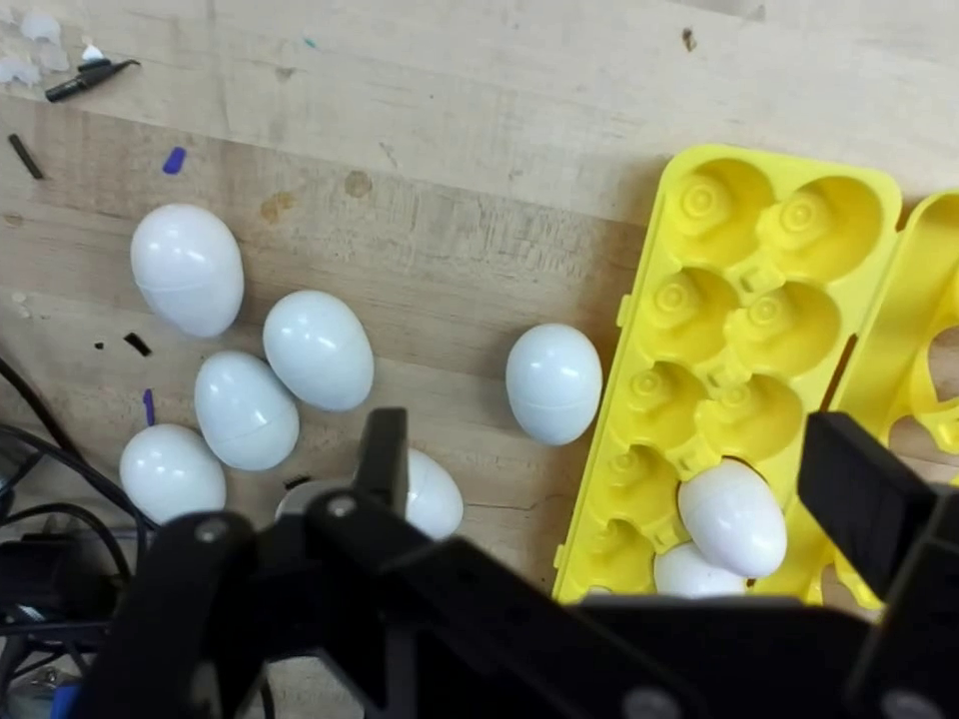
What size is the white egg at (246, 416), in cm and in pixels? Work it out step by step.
True size ~ 6.0 cm
Endpoints: (205, 362), (280, 461)
Size in the image = sqrt((280 - 205)**2 + (461 - 362)**2) = 124 px
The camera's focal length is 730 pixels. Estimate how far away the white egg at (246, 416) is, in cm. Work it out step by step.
Distance = focal length * true size / size in the image = 730 * 6.0 / 124 = 35.3 cm
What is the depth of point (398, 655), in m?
0.096
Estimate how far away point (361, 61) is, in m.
0.310
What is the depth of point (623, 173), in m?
0.329
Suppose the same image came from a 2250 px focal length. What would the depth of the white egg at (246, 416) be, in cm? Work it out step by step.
Distance = focal length * true size / size in the image = 2250 * 6.0 / 124 = 108.9 cm
